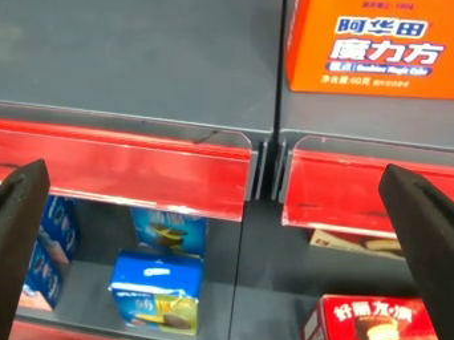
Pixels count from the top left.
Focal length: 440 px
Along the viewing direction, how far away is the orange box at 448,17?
about 19.1 centimetres
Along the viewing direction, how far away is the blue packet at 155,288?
about 48.8 centimetres
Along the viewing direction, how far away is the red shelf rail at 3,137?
about 23.1 centimetres
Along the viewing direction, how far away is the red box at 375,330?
about 48.1 centimetres
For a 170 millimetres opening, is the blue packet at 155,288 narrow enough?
yep
